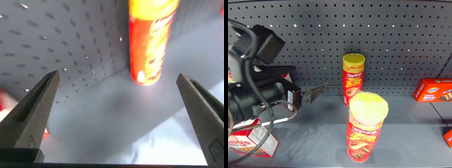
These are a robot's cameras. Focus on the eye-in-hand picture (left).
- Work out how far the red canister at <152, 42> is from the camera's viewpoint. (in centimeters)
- 23.7cm
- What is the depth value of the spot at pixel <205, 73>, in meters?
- 0.356m
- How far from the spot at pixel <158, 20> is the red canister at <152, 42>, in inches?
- 1.5in
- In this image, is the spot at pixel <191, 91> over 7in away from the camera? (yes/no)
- no
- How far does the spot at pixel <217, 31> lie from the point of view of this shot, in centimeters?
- 42.2cm
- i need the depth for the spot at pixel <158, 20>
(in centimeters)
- 20.5cm
